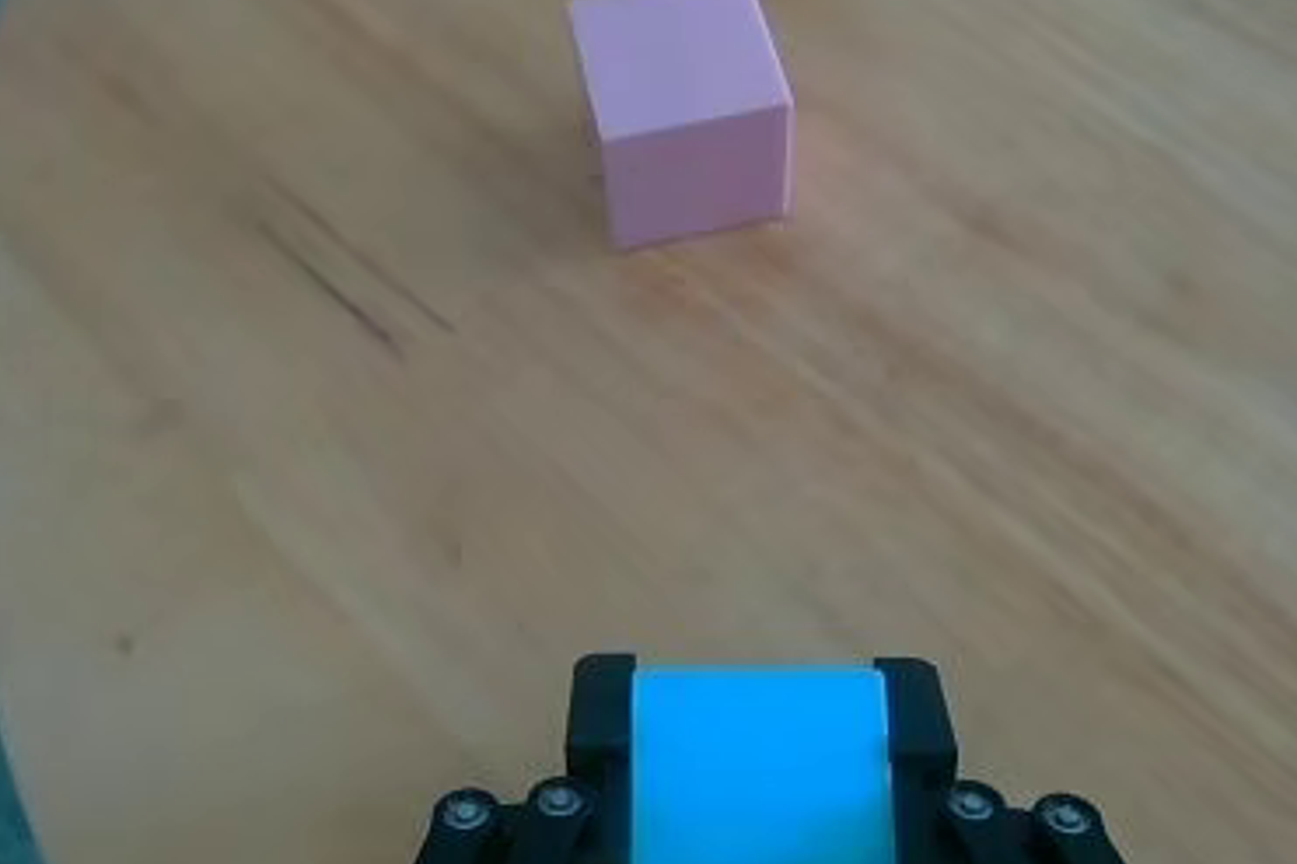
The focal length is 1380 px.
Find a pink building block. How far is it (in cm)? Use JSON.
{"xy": [690, 89], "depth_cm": 21.0}
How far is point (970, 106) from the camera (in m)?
0.24
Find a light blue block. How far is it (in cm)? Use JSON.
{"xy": [760, 764], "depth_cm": 15.0}
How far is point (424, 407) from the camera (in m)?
0.22
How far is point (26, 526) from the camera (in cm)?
21.3
